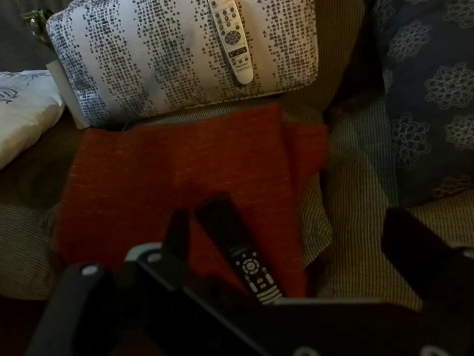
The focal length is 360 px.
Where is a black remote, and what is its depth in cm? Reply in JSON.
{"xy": [227, 227], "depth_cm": 55.0}
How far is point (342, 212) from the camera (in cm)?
64.6
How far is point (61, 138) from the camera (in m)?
0.904
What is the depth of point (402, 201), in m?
0.600
